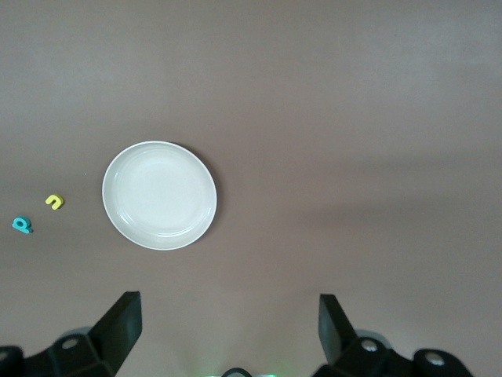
Question: need width of the smooth round beige plate
Reply in plain English.
Answer: 20.0 cm, roughly.

Question: From where this photo was taken, how far away is the smooth round beige plate? Reply in plain English.
Answer: The camera is 54.7 cm from the smooth round beige plate.

